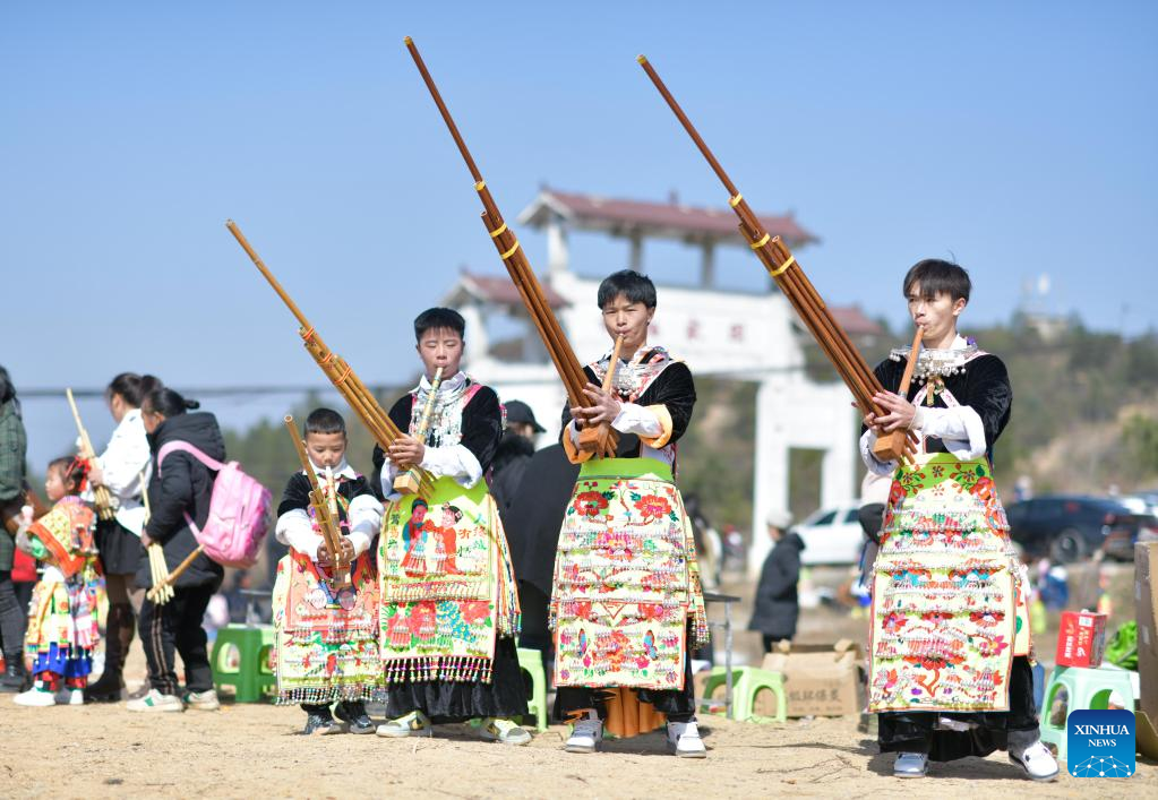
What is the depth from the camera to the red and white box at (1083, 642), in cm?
1252.3
